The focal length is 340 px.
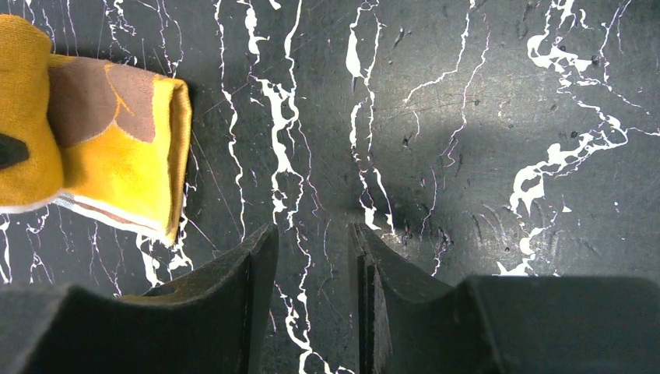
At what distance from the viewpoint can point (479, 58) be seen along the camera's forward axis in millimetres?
183

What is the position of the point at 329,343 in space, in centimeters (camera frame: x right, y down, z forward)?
(-0.1, 11.1, 24.4)

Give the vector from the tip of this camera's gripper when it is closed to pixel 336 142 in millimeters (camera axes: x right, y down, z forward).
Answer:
(12, -48, 67)

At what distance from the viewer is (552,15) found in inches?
6.65

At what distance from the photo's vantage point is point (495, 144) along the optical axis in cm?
18.7

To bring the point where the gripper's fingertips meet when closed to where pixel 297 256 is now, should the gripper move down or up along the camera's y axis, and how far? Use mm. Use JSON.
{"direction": "down", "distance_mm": 30}

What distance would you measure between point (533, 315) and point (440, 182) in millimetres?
175

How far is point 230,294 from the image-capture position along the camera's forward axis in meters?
0.07

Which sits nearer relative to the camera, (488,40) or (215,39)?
(488,40)

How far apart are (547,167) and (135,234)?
308 millimetres

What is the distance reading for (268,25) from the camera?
21.7 cm

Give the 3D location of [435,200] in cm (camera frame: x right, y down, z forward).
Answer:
(6.3, 0.6, 20.3)

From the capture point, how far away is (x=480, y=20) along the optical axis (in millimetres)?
179

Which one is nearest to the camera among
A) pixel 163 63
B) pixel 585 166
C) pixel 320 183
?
pixel 585 166

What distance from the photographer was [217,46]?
0.761 feet

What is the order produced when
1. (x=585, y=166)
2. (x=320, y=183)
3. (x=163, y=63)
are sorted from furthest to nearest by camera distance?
(x=163, y=63)
(x=320, y=183)
(x=585, y=166)

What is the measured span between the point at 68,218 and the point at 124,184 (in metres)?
0.10

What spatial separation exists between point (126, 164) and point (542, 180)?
0.938 ft

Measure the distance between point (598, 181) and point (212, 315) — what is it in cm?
19.9

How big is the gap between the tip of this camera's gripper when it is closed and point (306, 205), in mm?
82

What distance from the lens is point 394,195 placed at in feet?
0.69

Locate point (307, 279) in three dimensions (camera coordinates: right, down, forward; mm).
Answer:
(-16, 63, 240)

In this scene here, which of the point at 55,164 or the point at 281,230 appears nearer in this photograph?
the point at 281,230

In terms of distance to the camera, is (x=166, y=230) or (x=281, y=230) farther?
(x=166, y=230)

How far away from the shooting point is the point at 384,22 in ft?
0.64

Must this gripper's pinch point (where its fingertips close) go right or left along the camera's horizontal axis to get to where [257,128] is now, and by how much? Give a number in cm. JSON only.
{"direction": "left", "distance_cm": 4.2}

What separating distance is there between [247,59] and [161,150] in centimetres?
9.0
